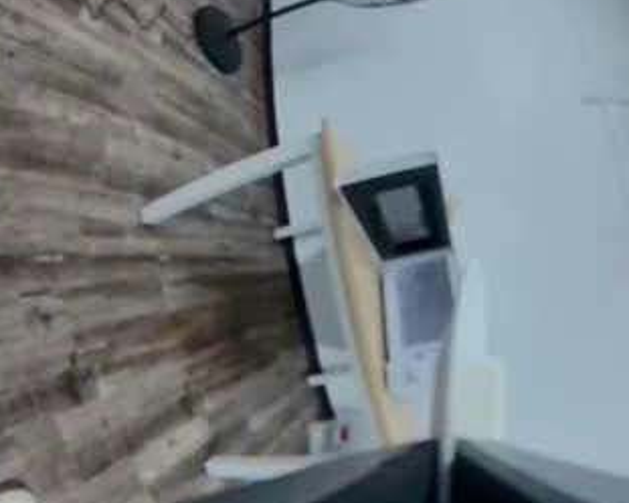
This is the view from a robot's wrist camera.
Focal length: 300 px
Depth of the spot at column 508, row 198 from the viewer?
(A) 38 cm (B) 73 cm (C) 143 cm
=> (C)
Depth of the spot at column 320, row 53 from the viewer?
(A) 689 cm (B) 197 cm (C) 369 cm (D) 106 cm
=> (B)
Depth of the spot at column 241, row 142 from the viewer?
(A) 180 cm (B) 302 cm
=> (A)
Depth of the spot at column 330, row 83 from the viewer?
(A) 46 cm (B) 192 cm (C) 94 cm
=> (B)
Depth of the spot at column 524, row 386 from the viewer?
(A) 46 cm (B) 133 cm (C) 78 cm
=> (B)
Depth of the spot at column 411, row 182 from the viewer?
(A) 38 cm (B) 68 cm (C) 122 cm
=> (B)
